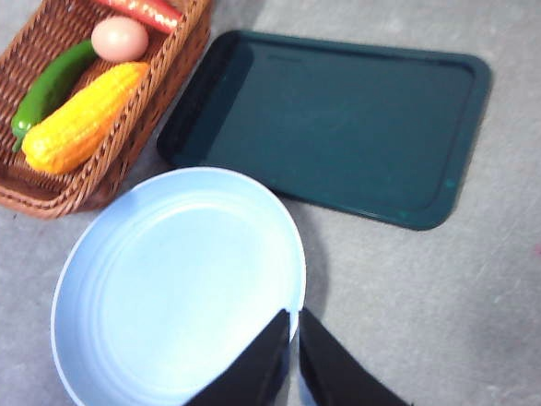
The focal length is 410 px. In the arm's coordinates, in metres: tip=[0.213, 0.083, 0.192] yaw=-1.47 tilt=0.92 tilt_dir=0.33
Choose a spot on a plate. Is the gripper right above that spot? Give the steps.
Plate: pixel (172, 280)
Spot straight below the gripper: (367, 394)
Gap right in the image ≈ -0.148 m
Gap up in the image ≈ 0.086 m
Image right, in the arm's axes = (cos(yaw), sin(yaw)) = (cos(-1.47), sin(-1.47)) = (0.101, -0.995)
Image up, in the arm's axes = (-sin(yaw), cos(yaw)) = (0.995, 0.101)
Move = gap right × image right + gap up × image up = -0.148 × (0.101, -0.995) + 0.086 × (0.995, 0.101) = (0.071, 0.156) m
Target = tip + move = (0.213, 0.083) + (0.071, 0.156) = (0.284, 0.239) m
Distance to move = √(0.071² + 0.156²) = 0.171 m
Lined up (within 0.02 m)? 0.171 ≥ 0.02, so no
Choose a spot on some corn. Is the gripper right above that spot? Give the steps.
Corn: pixel (64, 140)
Spot straight below the gripper: (367, 394)
Gap right in the image ≈ -0.222 m
Gap up in the image ≈ 0.189 m
Image right, in the arm's axes = (cos(yaw), sin(yaw)) = (cos(-1.47), sin(-1.47)) = (0.101, -0.995)
Image up, in the arm's axes = (-sin(yaw), cos(yaw)) = (0.995, 0.101)
Move = gap right × image right + gap up × image up = -0.222 × (0.101, -0.995) + 0.189 × (0.995, 0.101) = (0.166, 0.240) m
Target = tip + move = (0.213, 0.083) + (0.166, 0.240) = (0.379, 0.323) m
Distance to move = √(0.166² + 0.240²) = 0.292 m
Lined up (within 0.02 m)? 0.292 ≥ 0.02, so no
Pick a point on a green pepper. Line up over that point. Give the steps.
Green pepper: pixel (48, 92)
Spot straight below the gripper: (367, 394)
Gap right in the image ≈ -0.288 m
Gap up in the image ≈ 0.280 m
Image right, in the arm's axes = (cos(yaw), sin(yaw)) = (cos(-1.47), sin(-1.47)) = (0.101, -0.995)
Image up, in the arm's axes = (-sin(yaw), cos(yaw)) = (0.995, 0.101)
Move = gap right × image right + gap up × image up = -0.288 × (0.101, -0.995) + 0.280 × (0.995, 0.101) = (0.250, 0.315) m
Target = tip + move = (0.213, 0.083) + (0.250, 0.315) = (0.463, 0.398) m
Distance to move = √(0.250² + 0.315²) = 0.402 m
Already lined up (within 0.02 m)? 0.402 ≥ 0.02, so no
